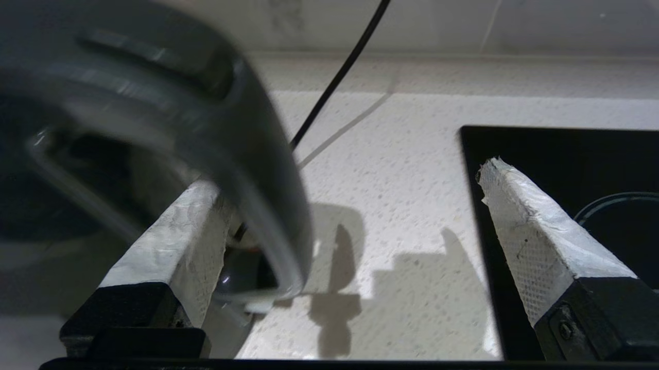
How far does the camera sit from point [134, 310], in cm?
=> 7
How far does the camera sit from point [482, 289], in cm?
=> 27
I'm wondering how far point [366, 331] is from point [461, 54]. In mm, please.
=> 310
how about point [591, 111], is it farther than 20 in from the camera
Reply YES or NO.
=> NO.
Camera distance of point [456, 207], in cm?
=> 31
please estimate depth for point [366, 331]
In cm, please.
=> 26
